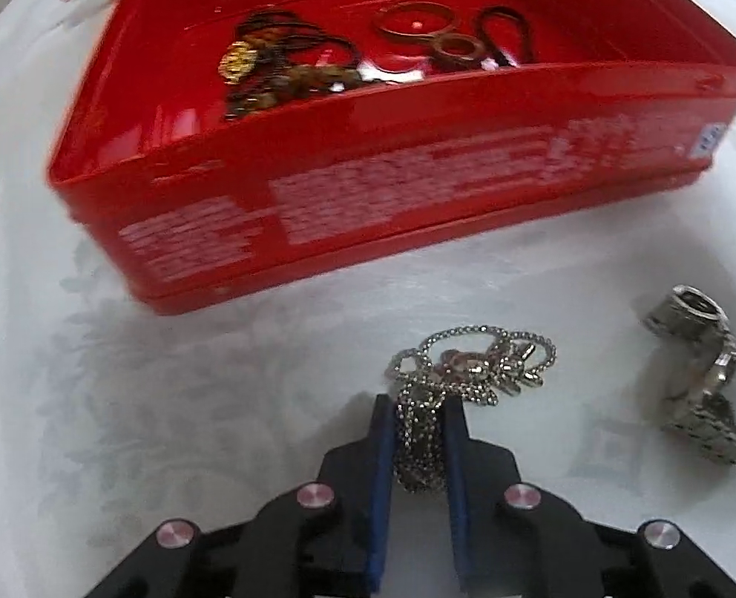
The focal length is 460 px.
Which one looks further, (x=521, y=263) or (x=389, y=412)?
(x=521, y=263)

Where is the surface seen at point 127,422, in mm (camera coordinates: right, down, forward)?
(-81, 40, 133)

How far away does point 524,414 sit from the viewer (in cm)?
12.6

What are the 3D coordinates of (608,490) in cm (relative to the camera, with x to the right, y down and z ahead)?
(7.0, 5.7, 11.2)

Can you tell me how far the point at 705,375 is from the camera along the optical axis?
4.22 inches

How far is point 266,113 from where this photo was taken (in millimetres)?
95

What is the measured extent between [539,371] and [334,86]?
147 mm

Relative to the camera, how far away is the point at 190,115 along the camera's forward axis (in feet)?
0.67

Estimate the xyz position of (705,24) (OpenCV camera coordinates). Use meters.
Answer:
(0.142, -0.121, 0.129)

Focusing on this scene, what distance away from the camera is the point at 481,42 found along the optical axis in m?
0.21

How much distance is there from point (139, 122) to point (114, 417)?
0.13 metres

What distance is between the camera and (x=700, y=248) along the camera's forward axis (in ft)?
0.49

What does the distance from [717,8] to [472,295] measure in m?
0.43

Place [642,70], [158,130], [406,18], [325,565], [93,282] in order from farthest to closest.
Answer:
[406,18], [158,130], [93,282], [642,70], [325,565]

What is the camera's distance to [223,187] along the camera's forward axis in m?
0.11

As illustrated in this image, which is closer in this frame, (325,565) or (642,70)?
(325,565)

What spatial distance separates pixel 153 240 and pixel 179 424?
57mm

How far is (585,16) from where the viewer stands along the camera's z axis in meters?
0.21

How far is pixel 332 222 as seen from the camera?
13.2 centimetres

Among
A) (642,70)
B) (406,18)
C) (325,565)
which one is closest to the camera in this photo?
(325,565)

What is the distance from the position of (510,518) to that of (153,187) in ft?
0.35
